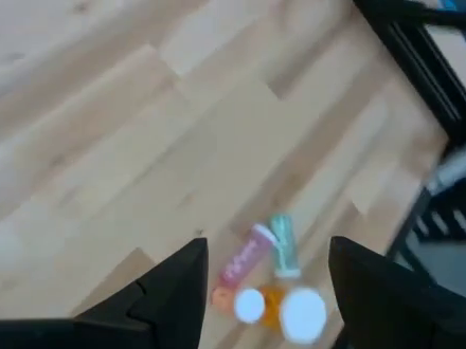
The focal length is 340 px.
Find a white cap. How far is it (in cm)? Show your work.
Location: (303, 316)
Opposite edges: (303, 288), (303, 344)
Apparent size = 344 - 288 = 56 px
Real size ≈ 4.6 cm
Distance = focal length × real size / apparent size = 340 × 4.6 / 56 = 27.9 cm
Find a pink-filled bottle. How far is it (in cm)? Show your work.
Location: (261, 242)
Opposite edges: (228, 287), (268, 229)
Apparent size = √((268 - 228)² + (287 - 229)²) = 70 px
Real size ≈ 6.7 cm
Distance = focal length × real size / apparent size = 340 × 6.7 / 70 = 32.5 cm
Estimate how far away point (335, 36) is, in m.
0.454
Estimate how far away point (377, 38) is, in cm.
49.3
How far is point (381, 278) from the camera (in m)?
0.075
